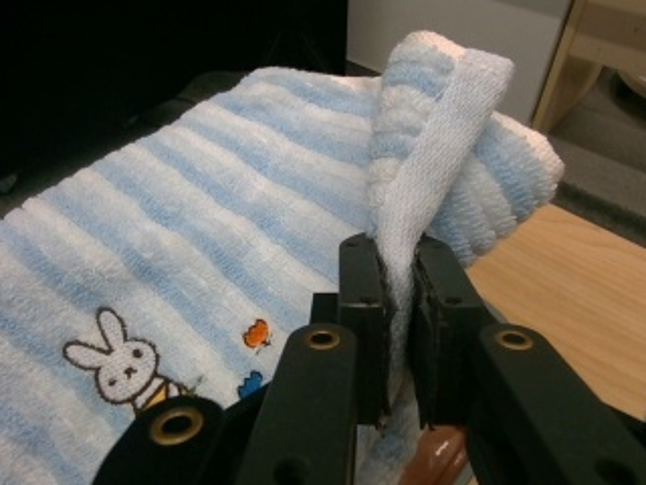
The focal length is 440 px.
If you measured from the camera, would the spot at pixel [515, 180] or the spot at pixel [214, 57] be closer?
The spot at pixel [515, 180].
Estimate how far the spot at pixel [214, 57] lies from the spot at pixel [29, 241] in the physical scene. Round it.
126 cm or so.
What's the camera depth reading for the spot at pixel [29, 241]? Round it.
12 cm or so.
